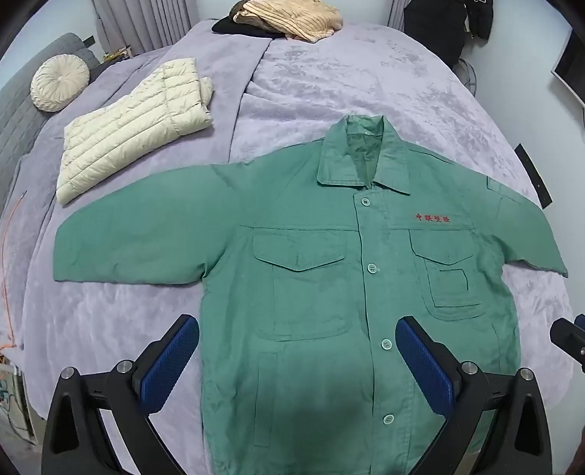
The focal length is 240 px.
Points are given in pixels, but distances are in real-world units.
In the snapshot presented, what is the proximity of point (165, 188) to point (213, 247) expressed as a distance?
157 millimetres

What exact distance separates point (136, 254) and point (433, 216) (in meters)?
0.473

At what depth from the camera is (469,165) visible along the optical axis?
1.204 ft

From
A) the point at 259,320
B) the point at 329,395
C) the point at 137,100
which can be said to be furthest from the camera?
the point at 137,100

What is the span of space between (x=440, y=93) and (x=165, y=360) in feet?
2.667

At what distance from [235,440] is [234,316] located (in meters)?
0.161

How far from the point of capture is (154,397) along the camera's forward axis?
5.9cm

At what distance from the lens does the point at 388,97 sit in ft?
1.460

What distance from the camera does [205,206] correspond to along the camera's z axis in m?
0.351

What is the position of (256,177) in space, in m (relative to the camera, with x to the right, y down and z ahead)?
(-0.058, -0.097, 0.371)

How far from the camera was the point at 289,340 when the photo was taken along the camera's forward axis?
0.831ft

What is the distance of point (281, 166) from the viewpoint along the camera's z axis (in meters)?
0.378

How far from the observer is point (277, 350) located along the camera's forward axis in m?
0.248

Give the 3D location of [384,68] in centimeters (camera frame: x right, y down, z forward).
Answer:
(29.1, -54.9, 57.1)

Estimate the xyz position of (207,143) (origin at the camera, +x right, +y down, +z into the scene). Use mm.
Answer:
(-163, -182, 407)

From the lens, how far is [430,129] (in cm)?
40.6

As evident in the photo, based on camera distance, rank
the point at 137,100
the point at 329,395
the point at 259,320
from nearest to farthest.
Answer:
1. the point at 329,395
2. the point at 259,320
3. the point at 137,100

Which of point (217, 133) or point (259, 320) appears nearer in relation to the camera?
point (259, 320)

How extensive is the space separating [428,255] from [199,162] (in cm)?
40.9

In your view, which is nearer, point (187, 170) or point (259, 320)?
point (259, 320)

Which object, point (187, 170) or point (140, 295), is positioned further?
point (187, 170)

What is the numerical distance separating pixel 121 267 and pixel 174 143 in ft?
0.851

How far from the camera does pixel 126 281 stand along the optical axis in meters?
0.289
